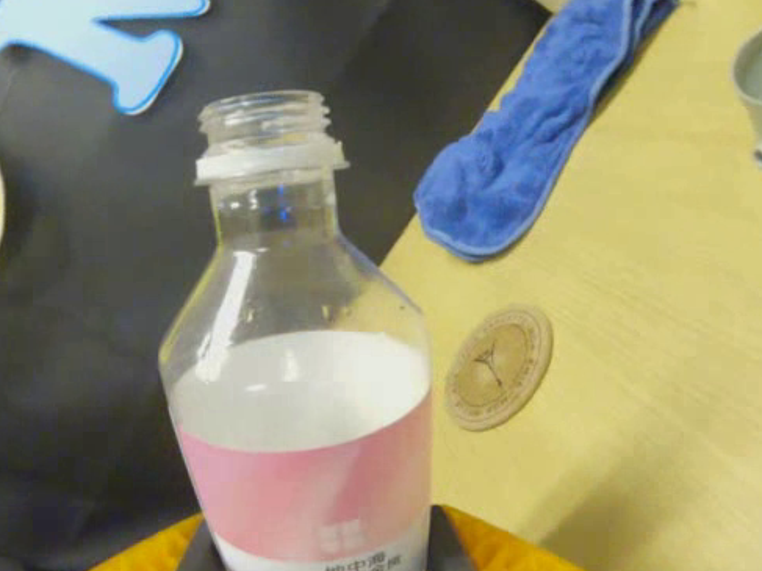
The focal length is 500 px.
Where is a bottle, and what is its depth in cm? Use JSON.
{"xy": [298, 369], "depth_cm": 9.4}
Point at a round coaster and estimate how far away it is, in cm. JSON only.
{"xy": [499, 366], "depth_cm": 31.9}
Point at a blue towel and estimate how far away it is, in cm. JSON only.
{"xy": [492, 174], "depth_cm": 41.9}
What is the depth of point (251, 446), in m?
0.094
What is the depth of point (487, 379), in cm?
32.3
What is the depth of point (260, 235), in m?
0.101
